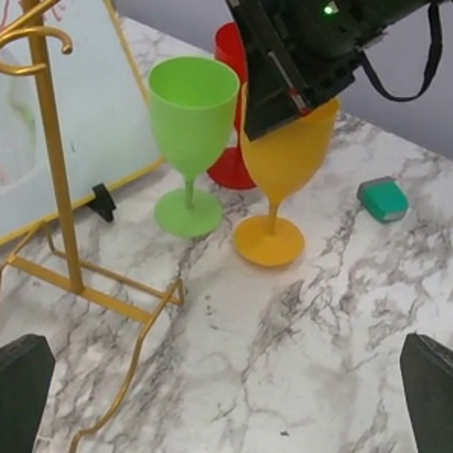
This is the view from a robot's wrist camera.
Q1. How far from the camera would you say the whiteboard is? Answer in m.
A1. 0.633

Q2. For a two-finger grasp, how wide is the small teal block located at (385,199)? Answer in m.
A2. 0.048

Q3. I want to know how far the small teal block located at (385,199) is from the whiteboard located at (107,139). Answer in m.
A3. 0.317

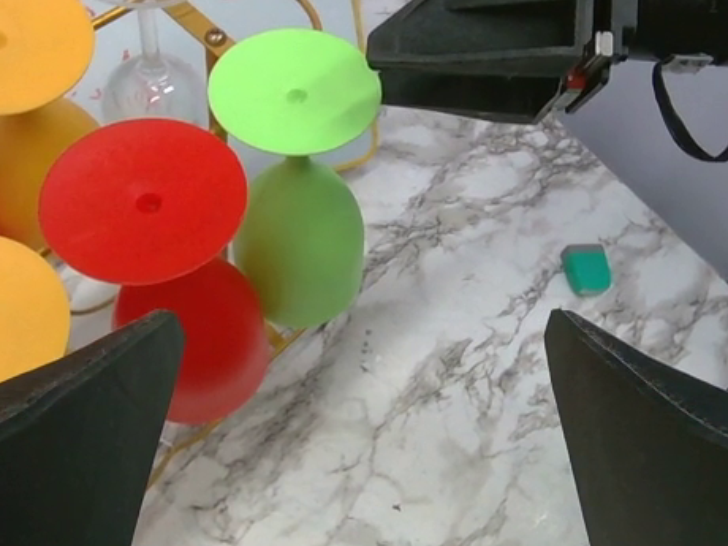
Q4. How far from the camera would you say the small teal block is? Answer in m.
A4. 0.654

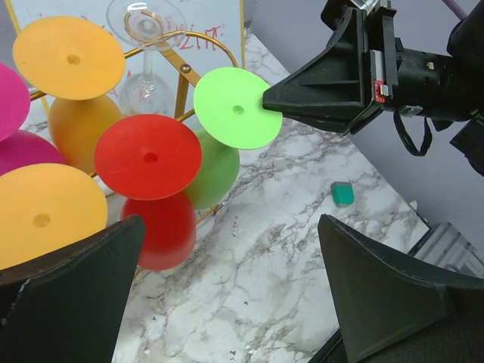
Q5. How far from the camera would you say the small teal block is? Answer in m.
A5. 0.648

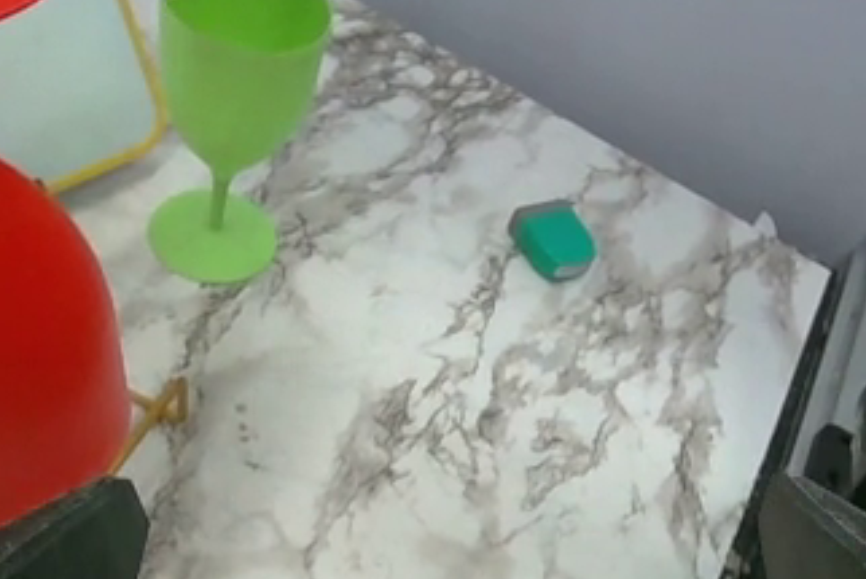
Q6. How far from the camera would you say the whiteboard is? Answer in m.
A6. 0.585

